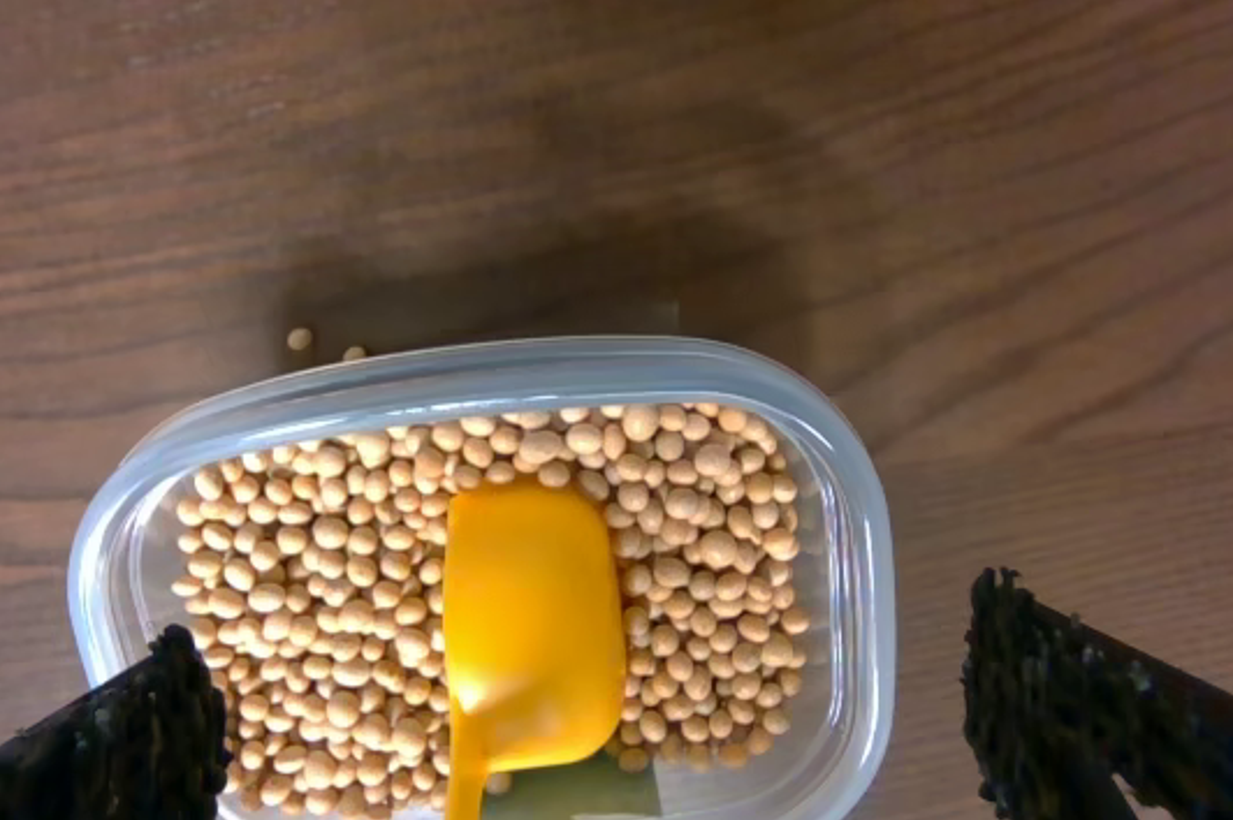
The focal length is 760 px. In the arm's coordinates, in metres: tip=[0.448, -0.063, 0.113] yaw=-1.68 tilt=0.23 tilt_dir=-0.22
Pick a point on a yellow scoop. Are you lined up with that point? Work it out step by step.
Yellow scoop: pixel (536, 659)
Where the gripper would land: (556, 511)
Gap right in the image: about -0.004 m
Gap up in the image: about -0.029 m
Image right, in the arm's axes = (cos(yaw), sin(yaw)) = (cos(-1.68), sin(-1.68)) = (-0.109, -0.994)
Image up, in the arm's axes = (-sin(yaw), cos(yaw)) = (0.994, -0.109)
Move = gap right * image right + gap up * image up = -0.004 * (-0.109, -0.994) + (-0.029) * (0.994, -0.109) = (-0.028, 0.007) m
Target = tip + move = (0.448, -0.063) + (-0.028, 0.007) = (0.420, -0.056) m
Length of the move = sqrt((-0.028)^2 + 0.007^2) = 0.029 m
Lined up (within 0.02 m)? 0.029 >= 0.02, so no
